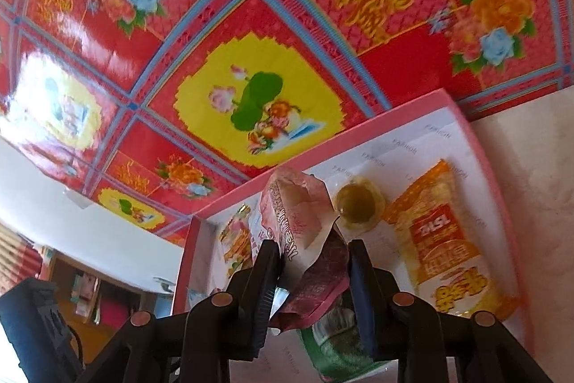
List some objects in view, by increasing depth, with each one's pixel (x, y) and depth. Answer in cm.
1. orange snack packet: [445, 267], 11.2 cm
2. round brown candy: [355, 203], 17.9 cm
3. colorful candy wrapper: [235, 238], 22.8 cm

